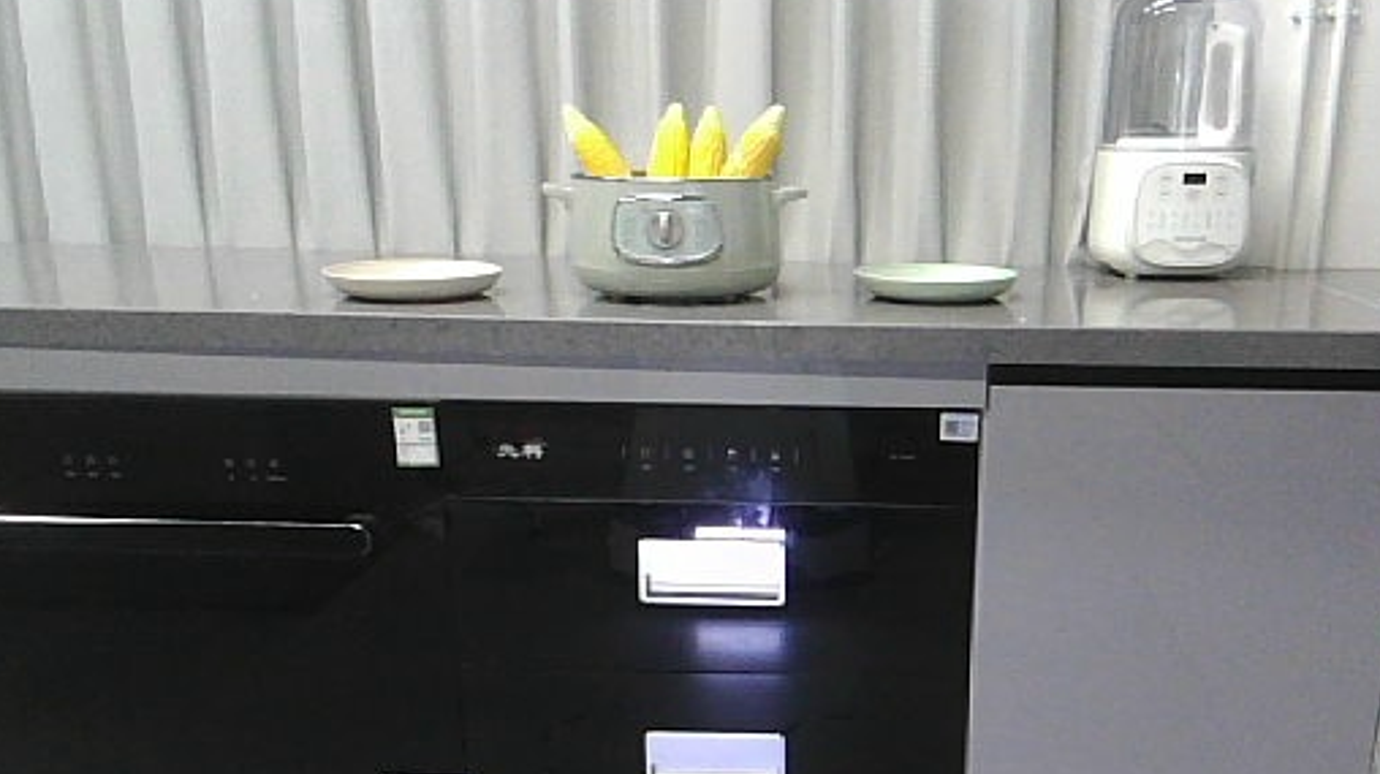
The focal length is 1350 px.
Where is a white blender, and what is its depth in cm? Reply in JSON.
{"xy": [1169, 202], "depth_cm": 175.2}
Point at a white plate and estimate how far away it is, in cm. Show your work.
Pixel: (378, 278)
Endpoints: (330, 279), (495, 279)
Span in pixels = 495 - 330 = 165 px
Actual span ~ 17.5 cm
Depth = focal length * actual span / span in pixels = 1350 * 17.5 / 165 = 143.2 cm
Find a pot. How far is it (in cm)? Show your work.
Pixel: (645, 237)
Endpoints: (570, 235), (779, 241)
Span in pixels = sqrt((779 - 570)**2 + (241 - 235)**2) = 209 px
Actual span ~ 23.5 cm
Depth = focal length * actual span / span in pixels = 1350 * 23.5 / 209 = 151.8 cm
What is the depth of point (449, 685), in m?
1.55
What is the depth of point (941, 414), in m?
1.44
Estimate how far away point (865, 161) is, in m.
1.96
